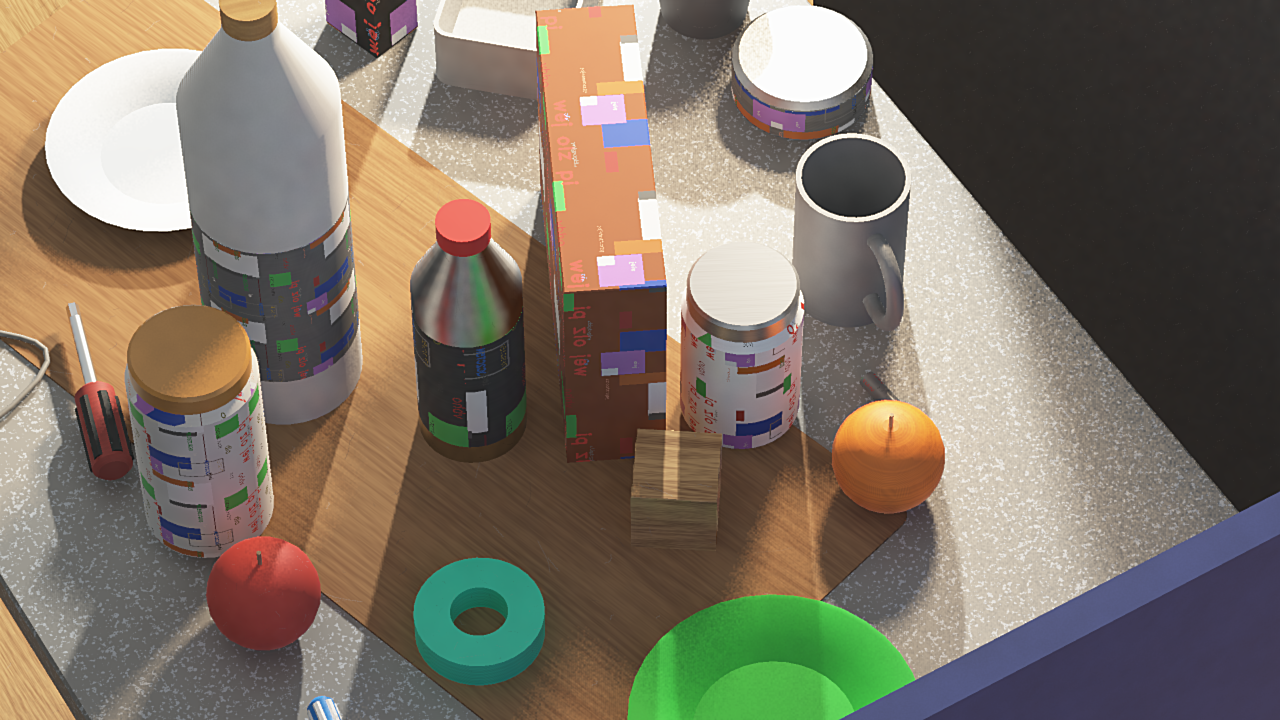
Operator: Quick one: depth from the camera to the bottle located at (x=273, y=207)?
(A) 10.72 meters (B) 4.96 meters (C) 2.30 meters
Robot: (C) 2.30 meters
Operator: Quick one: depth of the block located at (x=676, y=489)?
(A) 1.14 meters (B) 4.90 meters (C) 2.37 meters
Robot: (C) 2.37 meters
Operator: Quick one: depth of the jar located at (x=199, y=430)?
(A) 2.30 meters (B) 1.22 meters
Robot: (A) 2.30 meters
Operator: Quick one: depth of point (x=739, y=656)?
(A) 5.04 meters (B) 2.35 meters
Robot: (B) 2.35 meters
